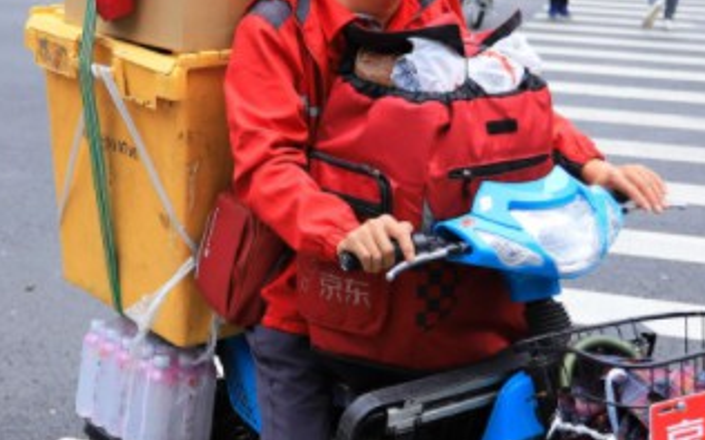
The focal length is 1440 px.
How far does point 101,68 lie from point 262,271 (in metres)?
0.65

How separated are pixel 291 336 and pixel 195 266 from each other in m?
0.33

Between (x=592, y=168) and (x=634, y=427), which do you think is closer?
(x=634, y=427)

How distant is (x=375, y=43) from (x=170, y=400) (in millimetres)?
1026

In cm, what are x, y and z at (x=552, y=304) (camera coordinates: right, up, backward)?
(39, -17, -294)

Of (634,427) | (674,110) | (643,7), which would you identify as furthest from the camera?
(643,7)

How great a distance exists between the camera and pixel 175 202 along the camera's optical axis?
10.4ft

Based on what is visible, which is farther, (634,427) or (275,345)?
(275,345)

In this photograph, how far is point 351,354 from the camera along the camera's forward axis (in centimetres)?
285

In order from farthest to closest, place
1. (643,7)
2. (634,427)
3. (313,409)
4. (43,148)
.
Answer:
(643,7)
(43,148)
(313,409)
(634,427)

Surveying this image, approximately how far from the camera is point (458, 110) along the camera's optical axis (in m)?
2.71

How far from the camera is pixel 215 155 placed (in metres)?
3.17

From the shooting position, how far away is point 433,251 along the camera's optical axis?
2.56m

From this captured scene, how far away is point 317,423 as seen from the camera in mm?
2943

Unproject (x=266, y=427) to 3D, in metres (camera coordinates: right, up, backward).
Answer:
(-0.18, -0.43, -2.98)

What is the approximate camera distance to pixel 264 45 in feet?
9.41

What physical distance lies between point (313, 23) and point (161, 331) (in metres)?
0.83

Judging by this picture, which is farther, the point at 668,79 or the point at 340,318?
the point at 668,79

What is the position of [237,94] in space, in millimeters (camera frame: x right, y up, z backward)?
(-229, 250, -2877)

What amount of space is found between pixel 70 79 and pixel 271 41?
2.69 ft

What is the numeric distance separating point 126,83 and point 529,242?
3.61ft

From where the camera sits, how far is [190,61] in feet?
10.1

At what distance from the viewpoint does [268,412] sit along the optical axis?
9.75ft
